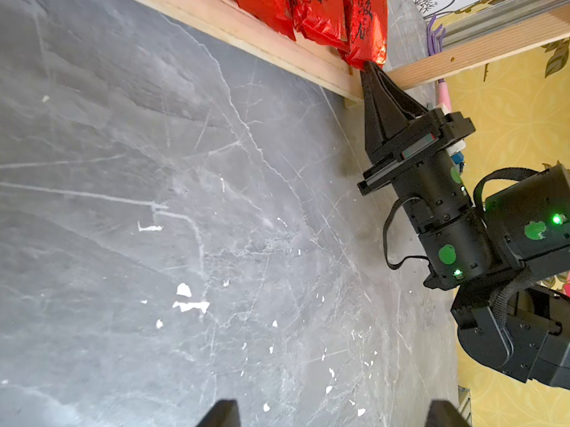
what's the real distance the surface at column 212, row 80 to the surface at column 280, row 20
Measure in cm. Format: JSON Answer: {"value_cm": 6.2}
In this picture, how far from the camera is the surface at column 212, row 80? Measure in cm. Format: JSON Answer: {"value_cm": 23.7}
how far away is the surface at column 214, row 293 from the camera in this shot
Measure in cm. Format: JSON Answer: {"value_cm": 22.0}
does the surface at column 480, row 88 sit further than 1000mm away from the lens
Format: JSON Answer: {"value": false}
